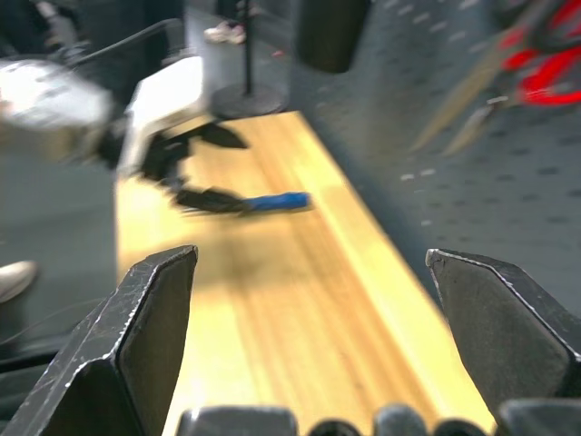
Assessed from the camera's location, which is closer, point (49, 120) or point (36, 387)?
point (36, 387)

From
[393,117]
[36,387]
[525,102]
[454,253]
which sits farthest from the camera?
[393,117]

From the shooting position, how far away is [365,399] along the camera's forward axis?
0.287 meters

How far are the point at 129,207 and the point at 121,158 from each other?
0.455 feet

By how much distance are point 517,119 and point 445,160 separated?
0.271 ft

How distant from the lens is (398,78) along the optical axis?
0.381 meters

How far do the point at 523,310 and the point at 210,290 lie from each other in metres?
0.311

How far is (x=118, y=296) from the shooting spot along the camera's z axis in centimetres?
7.0

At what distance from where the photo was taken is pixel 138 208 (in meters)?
0.424

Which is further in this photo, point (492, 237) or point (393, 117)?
point (393, 117)

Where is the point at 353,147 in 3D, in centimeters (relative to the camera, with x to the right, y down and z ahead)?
(9.3, -9.5, 49.4)

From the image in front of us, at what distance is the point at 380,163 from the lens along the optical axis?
0.443 metres

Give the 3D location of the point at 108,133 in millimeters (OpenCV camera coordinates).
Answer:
(-144, -67, 290)

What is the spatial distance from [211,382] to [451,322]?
0.243m

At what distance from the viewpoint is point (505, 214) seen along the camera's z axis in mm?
290

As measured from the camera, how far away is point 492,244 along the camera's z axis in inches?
12.08

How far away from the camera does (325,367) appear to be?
11.94 inches

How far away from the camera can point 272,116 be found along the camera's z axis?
60.8 cm

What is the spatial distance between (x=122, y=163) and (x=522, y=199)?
1.054 ft

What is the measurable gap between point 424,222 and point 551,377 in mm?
340

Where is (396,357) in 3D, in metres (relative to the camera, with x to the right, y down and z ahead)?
(0.097, 0.125, 0.315)

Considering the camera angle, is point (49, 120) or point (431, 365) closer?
point (49, 120)

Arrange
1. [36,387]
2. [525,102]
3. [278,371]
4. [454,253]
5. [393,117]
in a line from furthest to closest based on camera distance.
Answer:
[393,117] → [278,371] → [525,102] → [454,253] → [36,387]
